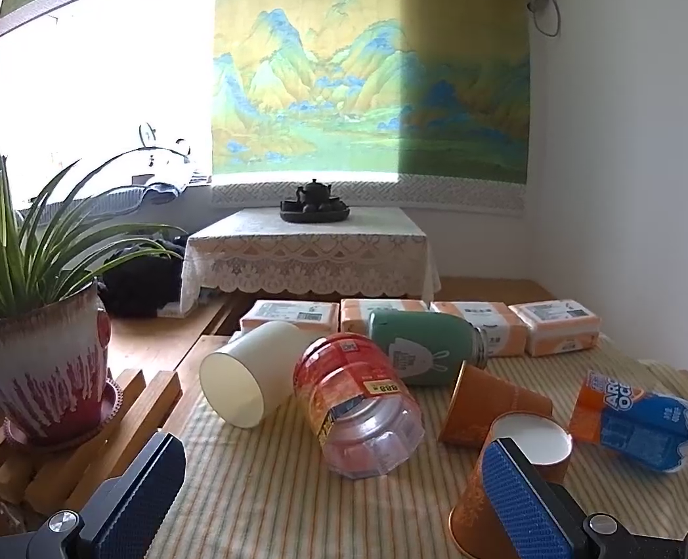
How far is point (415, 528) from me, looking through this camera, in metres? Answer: Approximately 0.236 m
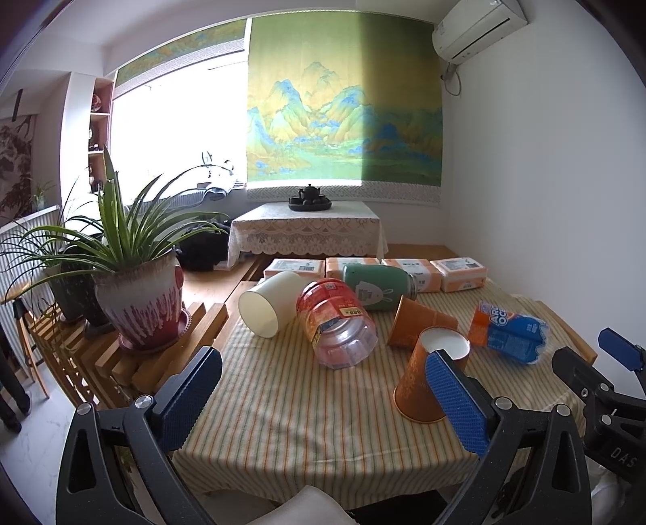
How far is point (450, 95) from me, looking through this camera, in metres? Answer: Approximately 1.365 m
